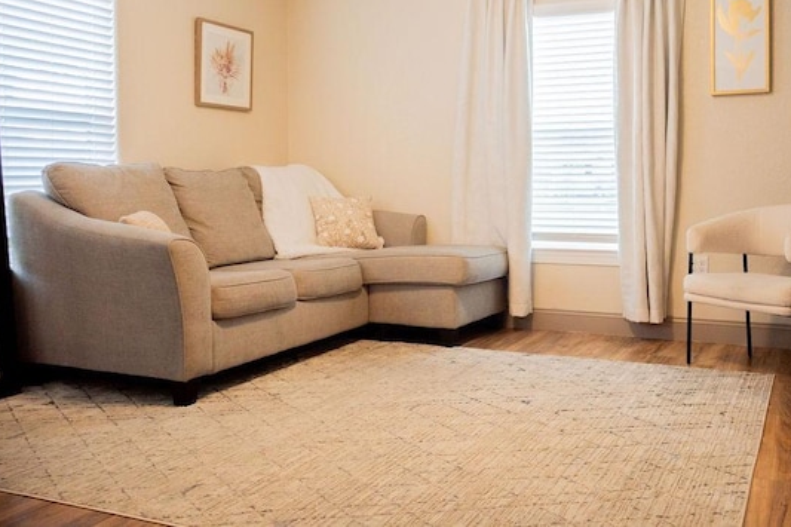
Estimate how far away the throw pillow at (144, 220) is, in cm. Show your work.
Edge pixels: (119, 218), (170, 228)
True size ≈ 22.7 cm
Size in pixels = √((170 − 119)² + (228 − 218)²) = 52 px
Focal length ≈ 830 px
Depth = focal length × true size ÷ size in pixels = 830 × 22.7 ÷ 52 = 362.3 cm
